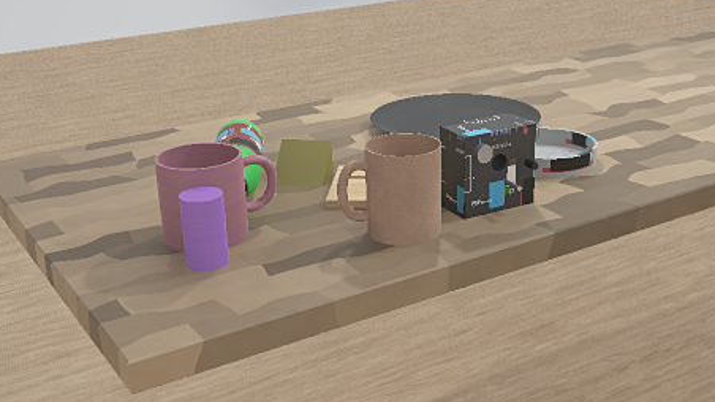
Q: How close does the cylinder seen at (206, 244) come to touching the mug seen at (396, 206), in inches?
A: 4 inches
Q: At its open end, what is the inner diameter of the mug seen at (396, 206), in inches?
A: 3 inches
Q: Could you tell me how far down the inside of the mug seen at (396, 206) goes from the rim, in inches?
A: 3 inches
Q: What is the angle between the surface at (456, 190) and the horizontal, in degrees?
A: 90 deg
